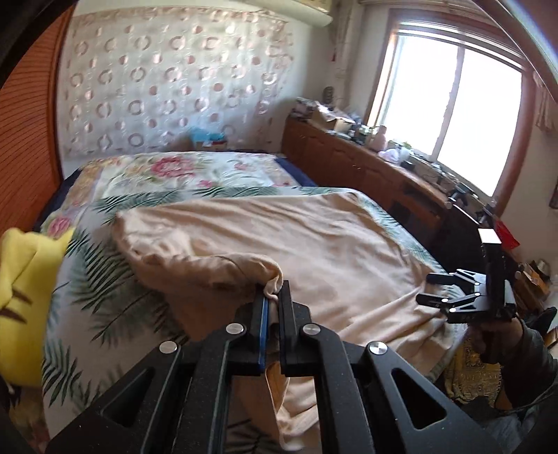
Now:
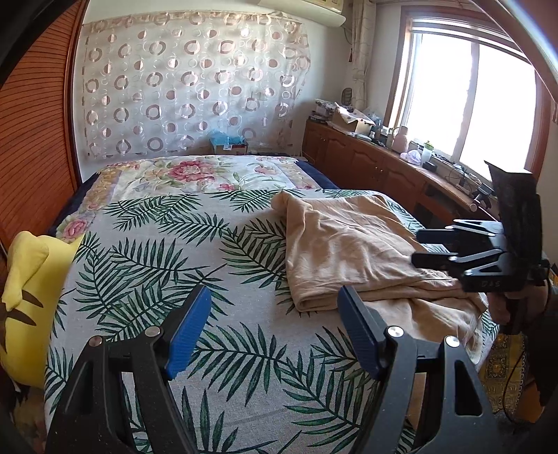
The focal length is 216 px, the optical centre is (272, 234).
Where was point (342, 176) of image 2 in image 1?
[320, 173]
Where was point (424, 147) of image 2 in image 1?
[402, 146]
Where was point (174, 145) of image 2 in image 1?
[155, 140]
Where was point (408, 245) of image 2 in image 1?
[380, 239]
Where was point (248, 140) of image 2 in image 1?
[228, 137]
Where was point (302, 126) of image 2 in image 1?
[281, 124]
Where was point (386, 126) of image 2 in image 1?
[365, 125]
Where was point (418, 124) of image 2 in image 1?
[397, 124]
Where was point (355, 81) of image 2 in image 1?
[337, 81]
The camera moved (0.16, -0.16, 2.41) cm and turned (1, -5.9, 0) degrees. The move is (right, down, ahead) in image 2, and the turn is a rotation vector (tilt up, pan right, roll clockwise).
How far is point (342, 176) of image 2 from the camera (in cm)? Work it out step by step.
Same point in image 1: (320, 173)
Lens distortion: small
Without the rotation = (320, 173) rotated by (-1, 5.9, 0) degrees = (344, 175)
Disparity in x = 344 - 342 = 2 px, too small to triangulate
Estimated depth ≈ 180.3 cm
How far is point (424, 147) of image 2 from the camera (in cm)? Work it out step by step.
Same point in image 1: (402, 146)
Lens distortion: too large to triangulate
Estimated depth ≈ 126.4 cm
